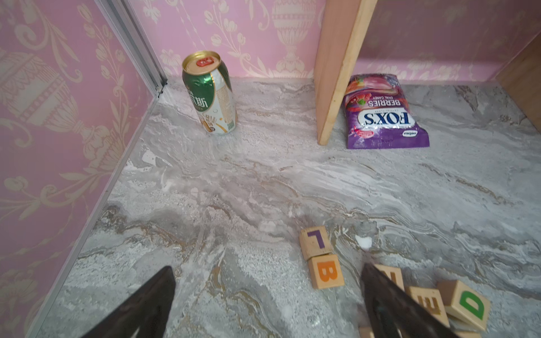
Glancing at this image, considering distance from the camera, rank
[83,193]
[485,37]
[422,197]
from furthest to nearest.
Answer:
[485,37]
[83,193]
[422,197]

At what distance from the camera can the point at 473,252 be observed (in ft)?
0.79

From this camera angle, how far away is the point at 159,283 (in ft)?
0.27

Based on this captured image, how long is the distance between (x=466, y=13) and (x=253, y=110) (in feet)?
1.35

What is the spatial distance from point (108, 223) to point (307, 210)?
28.6 cm

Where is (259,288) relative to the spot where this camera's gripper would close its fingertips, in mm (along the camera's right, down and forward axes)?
(-11, 86, 131)

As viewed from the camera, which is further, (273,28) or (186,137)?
(273,28)

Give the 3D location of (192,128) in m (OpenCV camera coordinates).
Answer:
(-0.144, -0.068, 0.361)

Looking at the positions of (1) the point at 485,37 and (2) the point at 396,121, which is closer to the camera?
(2) the point at 396,121

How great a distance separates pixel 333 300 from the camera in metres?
0.22

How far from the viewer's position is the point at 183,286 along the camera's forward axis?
230 mm

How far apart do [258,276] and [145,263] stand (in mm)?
147

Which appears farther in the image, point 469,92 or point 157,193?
point 469,92

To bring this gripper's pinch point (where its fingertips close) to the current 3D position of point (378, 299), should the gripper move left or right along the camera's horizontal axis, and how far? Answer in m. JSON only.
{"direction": "right", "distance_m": 0.047}

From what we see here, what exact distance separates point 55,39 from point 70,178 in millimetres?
186

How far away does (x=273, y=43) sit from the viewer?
0.40 m

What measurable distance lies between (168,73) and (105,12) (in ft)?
0.47

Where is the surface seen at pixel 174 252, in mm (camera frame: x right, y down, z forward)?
(-124, 106, 250)

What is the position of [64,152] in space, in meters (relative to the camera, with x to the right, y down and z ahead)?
(-0.306, -0.020, 0.285)

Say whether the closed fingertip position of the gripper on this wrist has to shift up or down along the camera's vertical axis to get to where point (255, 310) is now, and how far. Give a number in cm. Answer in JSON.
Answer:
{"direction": "down", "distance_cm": 10.3}

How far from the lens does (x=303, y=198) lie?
0.929 feet

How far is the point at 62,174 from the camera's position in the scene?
0.928 feet

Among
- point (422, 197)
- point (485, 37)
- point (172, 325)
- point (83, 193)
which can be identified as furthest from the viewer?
point (485, 37)

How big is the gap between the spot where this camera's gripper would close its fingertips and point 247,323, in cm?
16.3

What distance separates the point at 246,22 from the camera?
371 mm

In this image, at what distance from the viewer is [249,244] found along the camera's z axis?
0.25 meters

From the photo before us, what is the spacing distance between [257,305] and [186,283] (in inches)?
3.51
